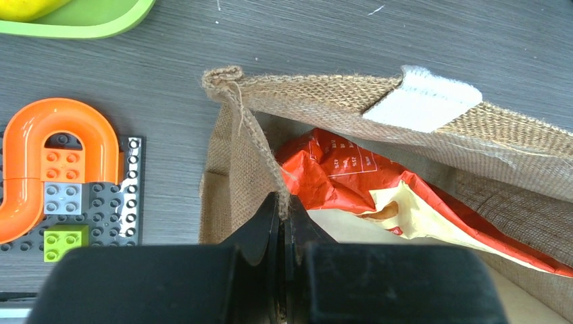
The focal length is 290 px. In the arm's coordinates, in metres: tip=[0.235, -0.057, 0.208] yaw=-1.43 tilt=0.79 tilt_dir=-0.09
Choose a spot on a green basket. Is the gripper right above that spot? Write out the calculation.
Green basket: pixel (108, 13)
Where the gripper would land: (244, 160)
Error right in the picture ≈ -0.132 m
Error up in the picture ≈ 0.152 m
Picture right, in the arm's axes = (cos(yaw), sin(yaw)) = (cos(-1.43), sin(-1.43)) = (0.140, -0.990)
Picture up, in the arm's axes = (-sin(yaw), cos(yaw)) = (0.990, 0.140)
Move = error right * picture right + error up * picture up = -0.132 * (0.140, -0.990) + 0.152 * (0.990, 0.140) = (0.132, 0.152) m
New position = tip + move = (0.235, -0.057) + (0.132, 0.152) = (0.367, 0.095) m
Length of the move = sqrt(0.132^2 + 0.152^2) = 0.201 m
Lined up (within 0.02 m)? 0.201 >= 0.02, so no
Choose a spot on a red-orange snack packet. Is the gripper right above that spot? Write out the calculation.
Red-orange snack packet: pixel (340, 178)
Where the gripper would land: (244, 160)
Error right in the picture ≈ 0.051 m
Error up in the picture ≈ 0.002 m
Picture right, in the arm's axes = (cos(yaw), sin(yaw)) = (cos(-1.43), sin(-1.43)) = (0.140, -0.990)
Picture up, in the arm's axes = (-sin(yaw), cos(yaw)) = (0.990, 0.140)
Move = error right * picture right + error up * picture up = 0.051 * (0.140, -0.990) + 0.002 * (0.990, 0.140) = (0.009, -0.050) m
New position = tip + move = (0.235, -0.057) + (0.009, -0.050) = (0.244, -0.107) m
Length of the move = sqrt(0.009^2 + (-0.050)^2) = 0.051 m
Lined up (within 0.02 m)? 0.051 >= 0.02, so no
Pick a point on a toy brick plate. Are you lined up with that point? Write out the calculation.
Toy brick plate: pixel (110, 215)
Where the gripper would land: (244, 160)
Error right in the picture ≈ -0.143 m
Error up in the picture ≈ -0.053 m
Picture right, in the arm's axes = (cos(yaw), sin(yaw)) = (cos(-1.43), sin(-1.43)) = (0.140, -0.990)
Picture up, in the arm's axes = (-sin(yaw), cos(yaw)) = (0.990, 0.140)
Move = error right * picture right + error up * picture up = -0.143 * (0.140, -0.990) + (-0.053) * (0.990, 0.140) = (-0.072, 0.134) m
New position = tip + move = (0.235, -0.057) + (-0.072, 0.134) = (0.163, 0.077) m
Length of the move = sqrt((-0.072)^2 + 0.134^2) = 0.152 m
Lined up (within 0.02 m)? 0.152 >= 0.02, so no
